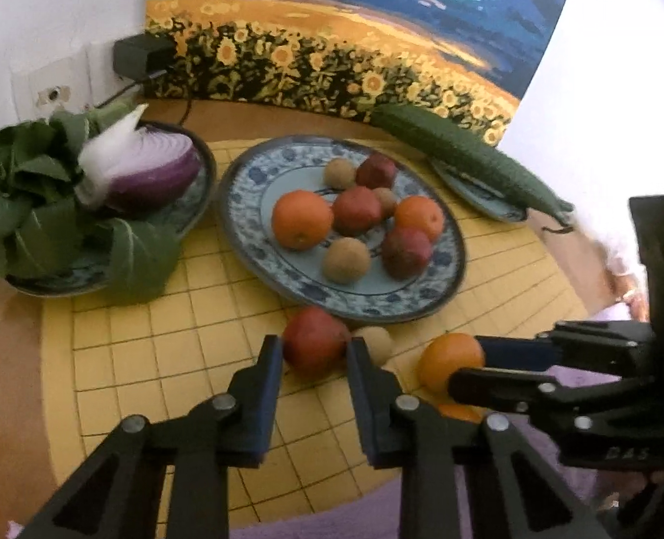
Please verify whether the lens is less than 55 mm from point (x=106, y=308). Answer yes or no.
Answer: No
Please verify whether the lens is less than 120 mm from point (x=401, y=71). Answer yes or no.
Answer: No
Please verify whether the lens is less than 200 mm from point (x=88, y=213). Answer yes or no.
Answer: Yes
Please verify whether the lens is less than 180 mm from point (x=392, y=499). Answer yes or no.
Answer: Yes
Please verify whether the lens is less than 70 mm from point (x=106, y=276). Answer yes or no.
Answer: No
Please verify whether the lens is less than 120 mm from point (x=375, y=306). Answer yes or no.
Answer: No
